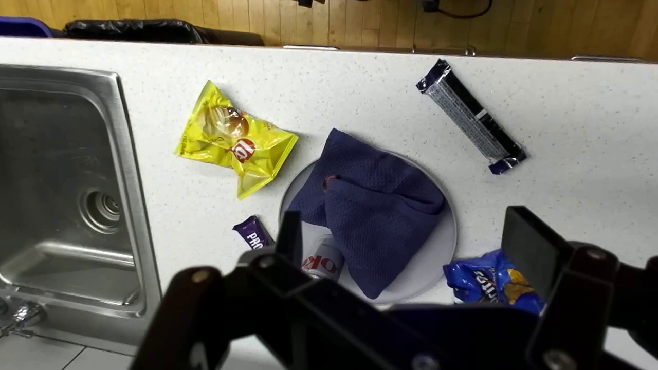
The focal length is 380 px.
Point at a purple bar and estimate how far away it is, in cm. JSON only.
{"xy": [252, 233], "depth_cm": 59.1}
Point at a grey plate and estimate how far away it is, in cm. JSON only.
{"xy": [431, 257], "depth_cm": 55.7}
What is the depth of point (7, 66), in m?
0.593
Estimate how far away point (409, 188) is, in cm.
50.6
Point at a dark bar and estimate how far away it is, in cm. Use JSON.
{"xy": [477, 114], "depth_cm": 46.0}
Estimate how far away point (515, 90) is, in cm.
45.8
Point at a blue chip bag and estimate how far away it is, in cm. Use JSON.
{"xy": [485, 282], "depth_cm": 52.4}
